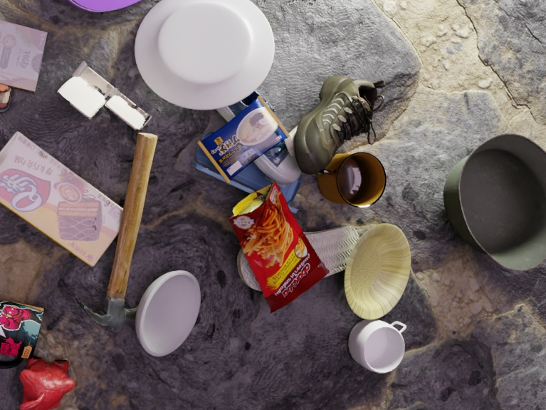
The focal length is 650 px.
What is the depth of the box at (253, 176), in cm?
117.7
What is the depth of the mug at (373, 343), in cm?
125.5
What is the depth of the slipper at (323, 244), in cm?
121.7
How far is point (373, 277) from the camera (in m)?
1.234
